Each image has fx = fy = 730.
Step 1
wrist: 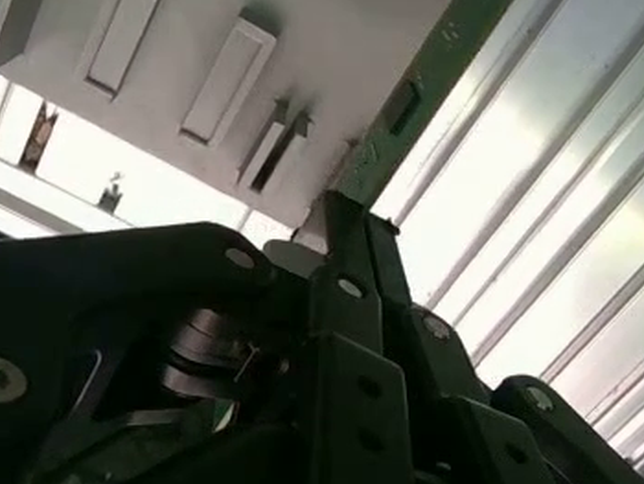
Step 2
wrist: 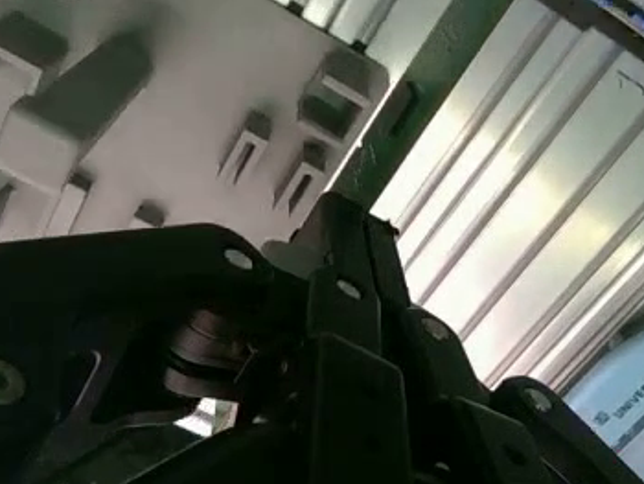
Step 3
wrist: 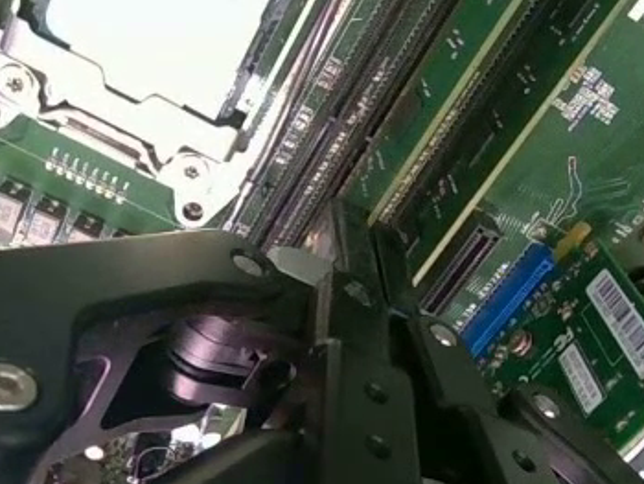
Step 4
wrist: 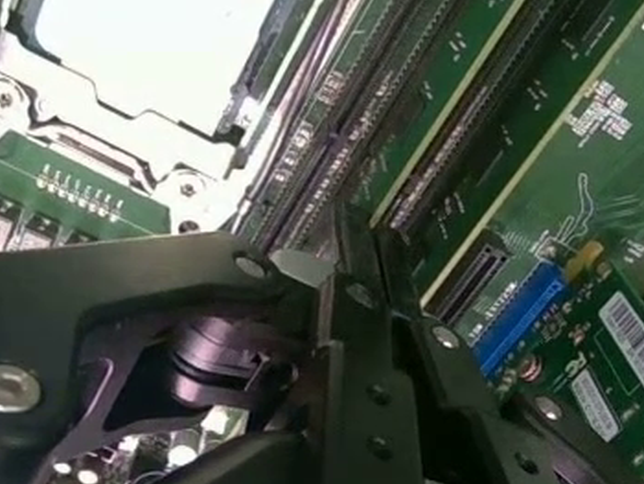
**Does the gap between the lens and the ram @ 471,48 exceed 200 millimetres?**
No.

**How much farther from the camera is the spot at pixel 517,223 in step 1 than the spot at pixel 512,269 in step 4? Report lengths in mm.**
153 millimetres.

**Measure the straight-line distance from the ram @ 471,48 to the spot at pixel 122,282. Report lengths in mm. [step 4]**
90 millimetres.

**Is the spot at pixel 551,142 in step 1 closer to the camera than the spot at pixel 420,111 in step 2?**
No.

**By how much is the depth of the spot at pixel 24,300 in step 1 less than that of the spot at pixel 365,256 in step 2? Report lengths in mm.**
60 millimetres.

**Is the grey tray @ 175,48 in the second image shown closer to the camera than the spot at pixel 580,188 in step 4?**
No.

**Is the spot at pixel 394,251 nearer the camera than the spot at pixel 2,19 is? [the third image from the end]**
Yes.

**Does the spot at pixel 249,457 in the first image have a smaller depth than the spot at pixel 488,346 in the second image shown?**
Yes.

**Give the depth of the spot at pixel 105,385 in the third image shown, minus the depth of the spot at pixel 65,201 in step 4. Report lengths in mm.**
-84 millimetres.

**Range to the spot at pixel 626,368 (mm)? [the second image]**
457 millimetres.

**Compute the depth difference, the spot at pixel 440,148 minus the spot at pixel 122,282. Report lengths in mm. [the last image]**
77 millimetres.

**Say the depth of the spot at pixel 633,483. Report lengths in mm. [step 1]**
110 millimetres.

